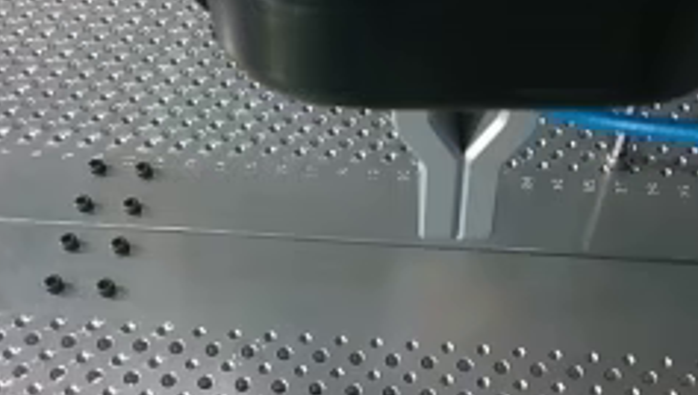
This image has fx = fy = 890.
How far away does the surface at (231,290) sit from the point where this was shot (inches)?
20.7 in from the camera.

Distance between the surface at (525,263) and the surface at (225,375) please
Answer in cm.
Roughly 18.7 cm.

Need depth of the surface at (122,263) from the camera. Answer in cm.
About 53.9 cm.

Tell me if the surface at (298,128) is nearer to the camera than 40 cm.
no

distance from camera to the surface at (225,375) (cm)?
Maybe 49.1 cm.

